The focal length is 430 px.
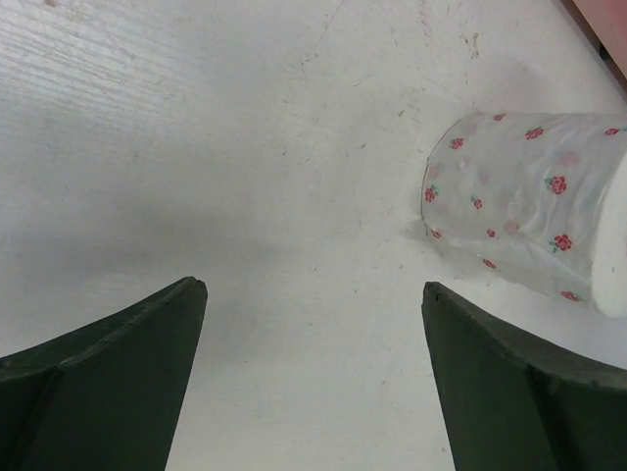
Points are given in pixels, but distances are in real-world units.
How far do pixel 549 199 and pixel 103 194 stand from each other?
8.25 inches

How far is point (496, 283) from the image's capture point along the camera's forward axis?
0.35 meters

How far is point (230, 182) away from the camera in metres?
0.21

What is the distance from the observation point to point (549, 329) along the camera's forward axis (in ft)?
1.38

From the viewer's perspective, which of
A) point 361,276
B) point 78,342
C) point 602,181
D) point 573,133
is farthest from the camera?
point 361,276

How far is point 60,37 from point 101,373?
14.3 centimetres

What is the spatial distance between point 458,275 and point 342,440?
14.9cm

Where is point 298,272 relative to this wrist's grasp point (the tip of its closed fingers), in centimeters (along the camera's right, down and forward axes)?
(-0.8, 0.3, 9.8)

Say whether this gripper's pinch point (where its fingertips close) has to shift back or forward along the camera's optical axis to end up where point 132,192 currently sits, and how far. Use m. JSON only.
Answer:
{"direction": "forward", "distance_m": 0.043}

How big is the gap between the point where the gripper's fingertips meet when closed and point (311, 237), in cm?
9.9

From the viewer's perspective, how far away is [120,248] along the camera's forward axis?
0.20 metres

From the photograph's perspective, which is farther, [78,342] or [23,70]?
[23,70]

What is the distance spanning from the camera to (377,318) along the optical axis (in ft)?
0.95

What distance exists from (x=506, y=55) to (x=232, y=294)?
0.25 meters

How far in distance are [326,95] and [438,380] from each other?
0.16m

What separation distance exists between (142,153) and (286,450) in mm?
205

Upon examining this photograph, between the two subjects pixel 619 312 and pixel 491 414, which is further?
pixel 619 312

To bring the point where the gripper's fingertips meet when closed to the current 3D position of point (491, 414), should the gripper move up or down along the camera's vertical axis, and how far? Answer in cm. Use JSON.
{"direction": "down", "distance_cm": 1.8}

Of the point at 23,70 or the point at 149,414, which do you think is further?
the point at 23,70

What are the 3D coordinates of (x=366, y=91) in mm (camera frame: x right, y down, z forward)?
(31, -82, 243)

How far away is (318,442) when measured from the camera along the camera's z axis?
289 mm

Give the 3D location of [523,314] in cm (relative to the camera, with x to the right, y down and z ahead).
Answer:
(19.7, 7.4, 38.8)

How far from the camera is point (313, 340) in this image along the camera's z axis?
266 mm

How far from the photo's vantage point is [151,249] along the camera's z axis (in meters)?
0.20

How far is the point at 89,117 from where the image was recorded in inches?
6.94

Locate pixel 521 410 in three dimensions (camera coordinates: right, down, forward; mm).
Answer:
(36, 30, 72)

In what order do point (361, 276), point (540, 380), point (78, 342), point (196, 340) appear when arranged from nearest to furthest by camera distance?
point (540, 380) < point (78, 342) < point (196, 340) < point (361, 276)
